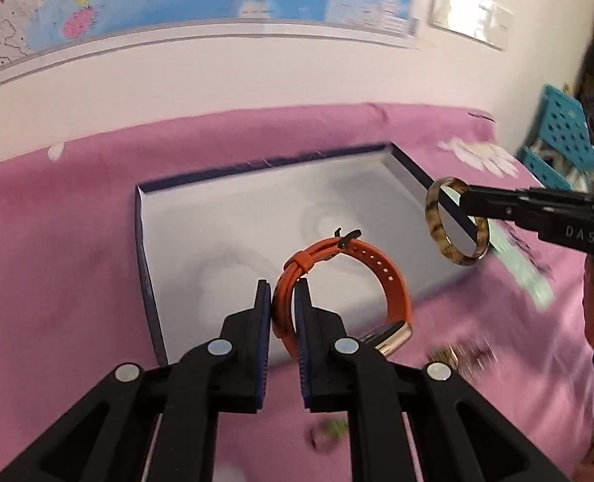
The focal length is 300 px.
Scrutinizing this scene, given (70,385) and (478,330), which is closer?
(70,385)

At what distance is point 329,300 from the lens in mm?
233

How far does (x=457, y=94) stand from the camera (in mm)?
458

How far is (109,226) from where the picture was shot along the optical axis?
248 millimetres

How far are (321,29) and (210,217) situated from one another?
256 mm

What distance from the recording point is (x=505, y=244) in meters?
0.303

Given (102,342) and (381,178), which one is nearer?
(102,342)

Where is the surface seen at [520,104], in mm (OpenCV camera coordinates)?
(596, -337, 567)

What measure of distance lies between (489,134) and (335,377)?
0.667m

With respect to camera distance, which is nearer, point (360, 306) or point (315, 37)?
point (360, 306)

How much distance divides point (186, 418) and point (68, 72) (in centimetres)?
33.8

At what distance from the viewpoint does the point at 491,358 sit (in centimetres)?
20.8

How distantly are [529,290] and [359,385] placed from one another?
1.034 feet

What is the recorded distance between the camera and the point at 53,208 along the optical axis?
253 millimetres

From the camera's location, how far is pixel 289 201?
297mm

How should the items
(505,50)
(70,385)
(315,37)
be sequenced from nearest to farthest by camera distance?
(70,385)
(315,37)
(505,50)

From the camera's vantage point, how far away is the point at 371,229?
0.287m

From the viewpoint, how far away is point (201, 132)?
31.5 centimetres

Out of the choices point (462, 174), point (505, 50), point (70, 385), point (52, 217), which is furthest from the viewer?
point (505, 50)

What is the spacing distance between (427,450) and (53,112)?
393mm

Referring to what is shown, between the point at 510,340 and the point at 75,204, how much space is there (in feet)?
1.516

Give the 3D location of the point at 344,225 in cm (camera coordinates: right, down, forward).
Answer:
(4.6, -1.4, 28.6)

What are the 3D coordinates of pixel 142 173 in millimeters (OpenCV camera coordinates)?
(-178, -76, 309)
